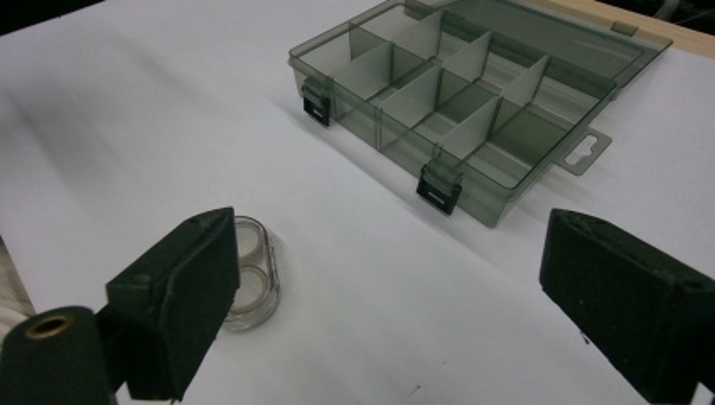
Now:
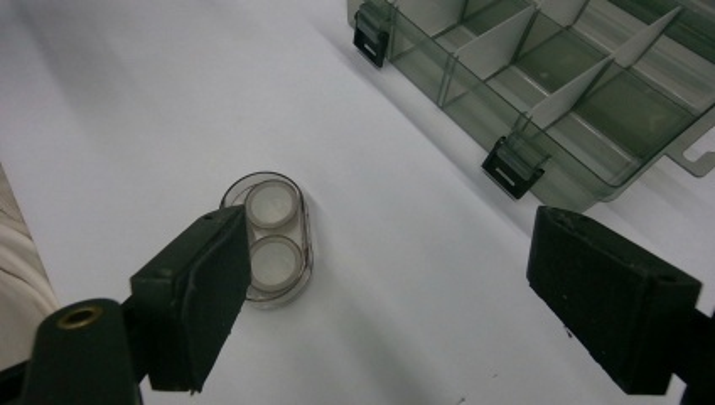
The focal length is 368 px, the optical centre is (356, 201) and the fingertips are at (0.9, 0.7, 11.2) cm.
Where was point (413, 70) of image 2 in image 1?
[356, 126]
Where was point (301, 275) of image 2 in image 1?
[267, 296]
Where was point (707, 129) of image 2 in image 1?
[583, 136]
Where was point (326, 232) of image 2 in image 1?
[289, 260]
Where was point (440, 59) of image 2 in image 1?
[370, 113]
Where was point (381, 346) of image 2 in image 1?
[343, 351]
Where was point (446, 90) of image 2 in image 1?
[379, 136]
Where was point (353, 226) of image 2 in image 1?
[312, 254]
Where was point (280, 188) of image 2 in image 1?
[247, 228]
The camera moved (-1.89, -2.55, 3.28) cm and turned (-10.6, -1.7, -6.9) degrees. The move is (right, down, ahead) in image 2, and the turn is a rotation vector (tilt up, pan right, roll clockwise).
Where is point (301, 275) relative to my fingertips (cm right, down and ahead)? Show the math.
Match in image 1: (267, 296)
Lens distortion: small
Without the rotation = (267, 296) rotated by (10.6, 1.7, 6.9) degrees = (274, 215)
Parallax in y = 215 - 275 = -60 px
Pixels from centre = 215 - 201 = 14 px
Depth = (focal length * move down - pixels from centre * move ahead) / parallax = (368 * (-2.55) - 14 * 3.28) / (-60) = (-938.4 - 45.92) / (-60) = -984.32 / (-60) = 16.4 cm
Right of the camera = (x - centre x) * depth / focal length = (301 - 356) * 16.4 / 368 = -2.5 cm
Down from the camera = (y - centre y) * depth / focal length = (275 - 201) * 16.4 / 368 = 3.3 cm
Offset = (right, down, depth) - fingertips = (-2.5, 3.3, 16.4) - (0.9, 0.7, 11.2) = (-3.4, 2.6, 5.2) cm
Between the fingers? no
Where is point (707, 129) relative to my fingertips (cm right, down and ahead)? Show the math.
Match in image 1: (583, 136)
Lens distortion: small
Without the rotation = (583, 136) rotated by (10.6, 1.7, 6.9) degrees = (620, 92)
Parallax in x = 620 - 707 = -87 px
Pixels from centre = 620 - 356 = 264 px
Depth = (focal length * move right - pixels from centre * move ahead) / parallax = (368 * (-1.89) - 264 * 3.28) / (-87) = (-695.52 - 865.92) / (-87) = -1561.44 / (-87) = 17.9 cm
Right of the camera: about 17.2 cm
Down from the camera: about -3.6 cm
Offset = (right, down, depth) - fingertips = (17.2, -3.6, 17.9) - (0.9, 0.7, 11.2) = (16.3, -4.3, 6.7) cm
Between the fingers? no
